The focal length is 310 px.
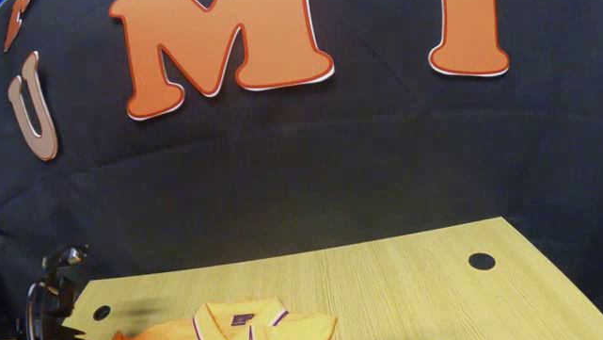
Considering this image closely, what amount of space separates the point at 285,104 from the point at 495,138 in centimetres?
38.6

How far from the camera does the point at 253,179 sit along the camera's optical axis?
52.5cm

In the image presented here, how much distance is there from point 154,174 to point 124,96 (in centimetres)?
17.5

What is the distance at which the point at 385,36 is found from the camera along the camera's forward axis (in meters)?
0.41

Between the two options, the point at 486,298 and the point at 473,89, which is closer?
the point at 486,298

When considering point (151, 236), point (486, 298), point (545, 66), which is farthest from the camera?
point (151, 236)

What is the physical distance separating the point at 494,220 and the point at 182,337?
694mm

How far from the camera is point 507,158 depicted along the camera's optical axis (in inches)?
19.90

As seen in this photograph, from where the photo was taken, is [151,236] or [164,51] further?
[151,236]

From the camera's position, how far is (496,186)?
53.4 centimetres

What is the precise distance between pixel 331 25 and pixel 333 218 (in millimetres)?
389

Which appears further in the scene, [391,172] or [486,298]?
[391,172]

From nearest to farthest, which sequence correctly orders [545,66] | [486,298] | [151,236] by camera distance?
1. [486,298]
2. [545,66]
3. [151,236]

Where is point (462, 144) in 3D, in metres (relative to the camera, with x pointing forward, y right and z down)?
(0.496, 0.287, -0.064)

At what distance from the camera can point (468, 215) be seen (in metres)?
0.57

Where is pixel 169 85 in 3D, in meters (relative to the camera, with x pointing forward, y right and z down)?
(0.443, -0.214, -0.164)

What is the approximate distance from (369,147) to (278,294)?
0.33 metres

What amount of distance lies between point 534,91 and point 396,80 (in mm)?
287

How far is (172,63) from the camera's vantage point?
0.43 metres

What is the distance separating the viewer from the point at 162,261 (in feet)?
1.99

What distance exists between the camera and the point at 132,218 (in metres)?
0.56

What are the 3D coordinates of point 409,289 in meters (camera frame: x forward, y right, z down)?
(0.437, 0.177, 0.219)

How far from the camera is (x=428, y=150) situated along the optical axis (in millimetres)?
503
